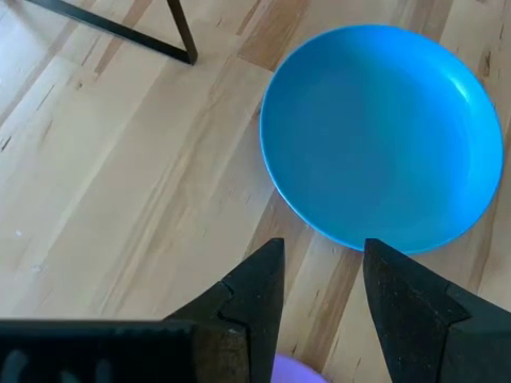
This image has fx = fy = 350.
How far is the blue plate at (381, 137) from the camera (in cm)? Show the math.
Physical span: about 19.7 cm
Edge pixels: (261, 130), (502, 146)
Span in the image = sqrt((502 - 261)^2 + (146 - 130)^2) = 242 px
Distance from the camera = focal length * physical span / span in the image = 350 * 19.7 / 242 = 28.5 cm
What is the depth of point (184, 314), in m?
0.06
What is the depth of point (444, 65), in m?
0.30
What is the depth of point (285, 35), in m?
0.33
